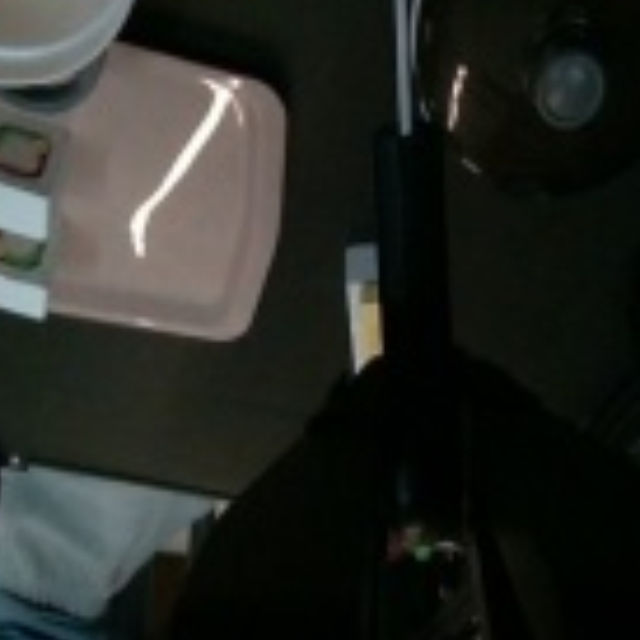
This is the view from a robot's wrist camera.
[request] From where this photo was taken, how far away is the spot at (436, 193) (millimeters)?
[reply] 119 mm
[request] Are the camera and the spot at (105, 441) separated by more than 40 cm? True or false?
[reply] True
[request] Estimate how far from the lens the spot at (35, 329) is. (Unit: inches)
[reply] 17.7 in
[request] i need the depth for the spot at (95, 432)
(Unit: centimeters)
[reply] 52.1 cm
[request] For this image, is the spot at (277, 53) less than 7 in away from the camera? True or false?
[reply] False
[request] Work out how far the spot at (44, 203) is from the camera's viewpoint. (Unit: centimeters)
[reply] 33.1 cm
